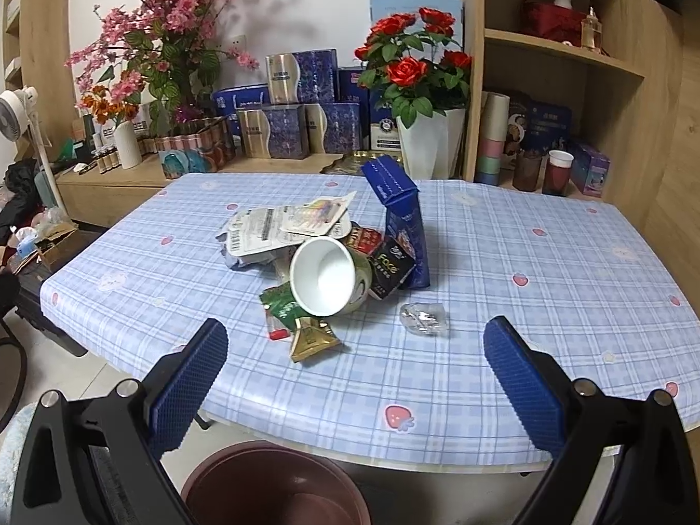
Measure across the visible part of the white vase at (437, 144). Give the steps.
Physical span ~ 14.0 cm
Endpoints: (401, 150), (459, 142)
Span in pixels = sqrt((459 - 401)**2 + (150 - 142)**2) = 59 px
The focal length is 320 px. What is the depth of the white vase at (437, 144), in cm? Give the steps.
Distance from the camera = focal length * physical span / span in pixels = 320 * 14.0 / 59 = 75.9 cm
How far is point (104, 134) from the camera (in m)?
1.244
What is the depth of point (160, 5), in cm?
71.4
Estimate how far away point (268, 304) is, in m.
0.356
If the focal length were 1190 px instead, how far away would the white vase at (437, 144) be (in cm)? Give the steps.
Distance from the camera = focal length * physical span / span in pixels = 1190 * 14.0 / 59 = 282.4 cm
